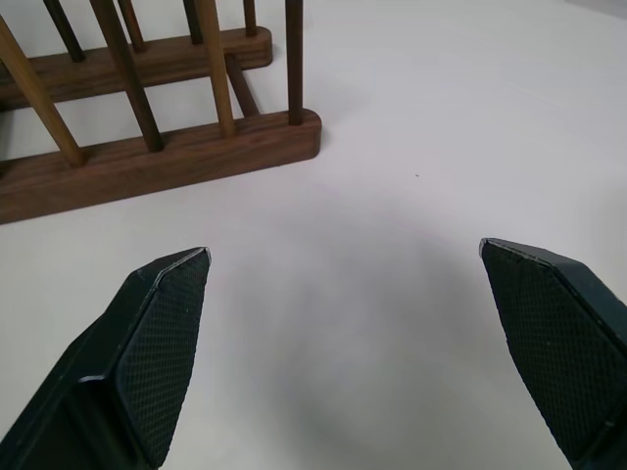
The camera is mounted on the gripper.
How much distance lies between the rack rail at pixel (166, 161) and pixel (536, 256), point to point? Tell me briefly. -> Straight line: 16.6cm.
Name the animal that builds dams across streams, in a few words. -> The beaver
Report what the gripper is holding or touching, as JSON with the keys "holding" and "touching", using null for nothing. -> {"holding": null, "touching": null}
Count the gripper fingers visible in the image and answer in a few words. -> Two gripper fingers
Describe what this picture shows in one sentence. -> Two dark, textured gripper fingers are open above a plain whitish surface, with part of a brown wooden rack with upright pegs at the upper left.
